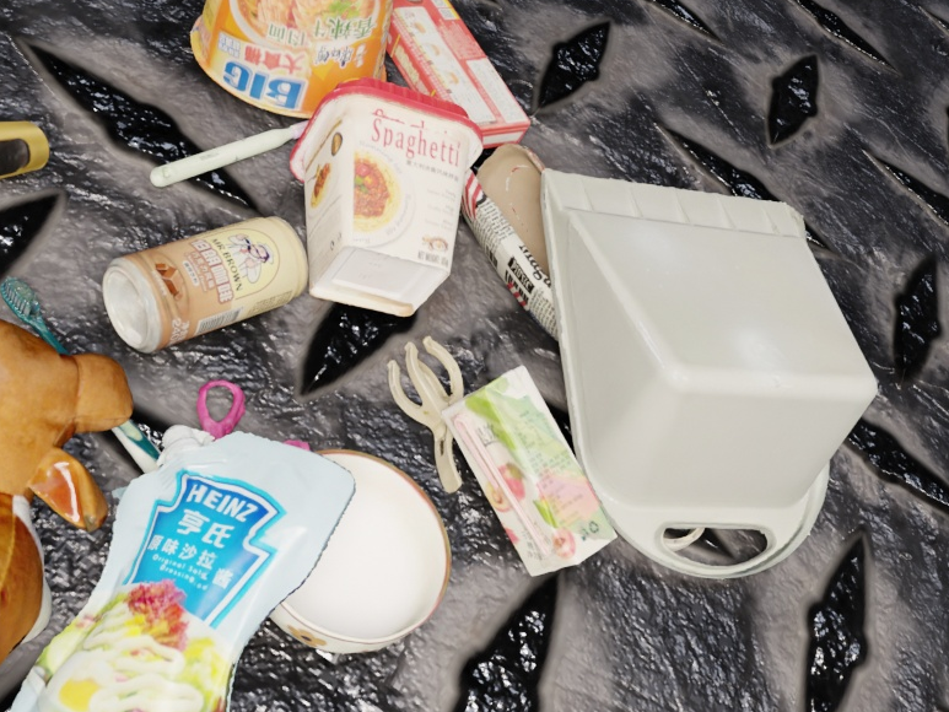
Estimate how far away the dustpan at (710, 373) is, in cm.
79.3
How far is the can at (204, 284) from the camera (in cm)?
69.1
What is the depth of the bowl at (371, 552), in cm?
62.2
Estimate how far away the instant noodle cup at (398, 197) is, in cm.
76.2
